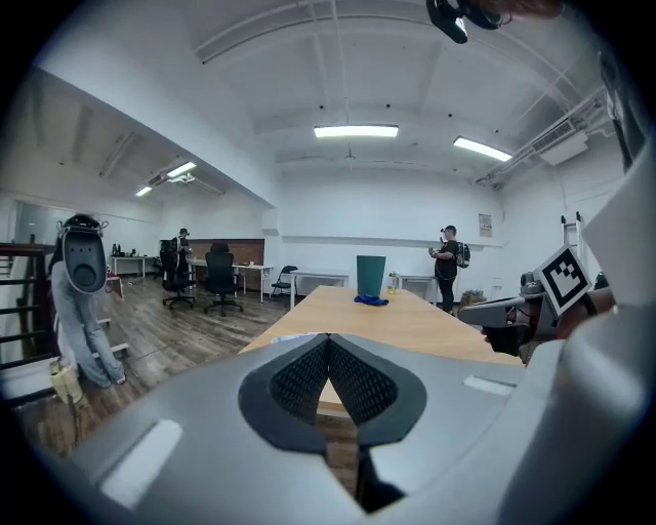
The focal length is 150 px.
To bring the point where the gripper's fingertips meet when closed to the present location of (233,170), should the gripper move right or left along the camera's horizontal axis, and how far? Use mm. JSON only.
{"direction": "left", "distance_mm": 1445}

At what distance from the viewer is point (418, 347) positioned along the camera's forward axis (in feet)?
1.29

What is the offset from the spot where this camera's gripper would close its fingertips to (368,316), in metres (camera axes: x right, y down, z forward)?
(0.181, 0.218, 0.565)

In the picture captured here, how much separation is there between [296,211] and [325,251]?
1.17 meters

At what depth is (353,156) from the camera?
2613 millimetres

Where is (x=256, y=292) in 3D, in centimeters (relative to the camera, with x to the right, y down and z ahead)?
(-182.5, 90.4, 372.4)

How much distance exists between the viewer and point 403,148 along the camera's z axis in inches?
103.81

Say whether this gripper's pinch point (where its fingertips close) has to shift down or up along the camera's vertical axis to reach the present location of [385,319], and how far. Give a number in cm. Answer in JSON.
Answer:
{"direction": "down", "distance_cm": 22.2}

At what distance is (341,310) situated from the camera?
75.6cm

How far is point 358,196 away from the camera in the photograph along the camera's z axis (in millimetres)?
3301

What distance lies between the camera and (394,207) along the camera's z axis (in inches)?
124.91

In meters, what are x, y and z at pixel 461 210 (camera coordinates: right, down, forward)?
(3.181, -1.118, 2.901)

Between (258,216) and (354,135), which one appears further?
(258,216)

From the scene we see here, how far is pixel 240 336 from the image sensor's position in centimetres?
162.7

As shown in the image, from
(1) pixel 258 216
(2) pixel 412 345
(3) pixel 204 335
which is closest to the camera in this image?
(2) pixel 412 345

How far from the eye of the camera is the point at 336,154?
3062mm

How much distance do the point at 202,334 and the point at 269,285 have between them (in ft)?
6.95

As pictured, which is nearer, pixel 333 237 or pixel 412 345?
pixel 412 345

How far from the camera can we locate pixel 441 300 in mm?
3085

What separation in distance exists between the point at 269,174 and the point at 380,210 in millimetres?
2551

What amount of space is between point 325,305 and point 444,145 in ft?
12.29

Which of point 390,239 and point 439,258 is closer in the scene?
point 439,258

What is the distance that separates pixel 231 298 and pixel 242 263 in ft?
3.58

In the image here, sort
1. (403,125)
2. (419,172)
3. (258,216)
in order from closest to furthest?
(403,125), (419,172), (258,216)

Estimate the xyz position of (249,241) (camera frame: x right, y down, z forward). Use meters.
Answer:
(-2.057, -0.431, 3.807)

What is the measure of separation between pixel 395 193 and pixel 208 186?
4730mm

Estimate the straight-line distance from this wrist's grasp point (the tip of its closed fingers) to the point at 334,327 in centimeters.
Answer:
48.5
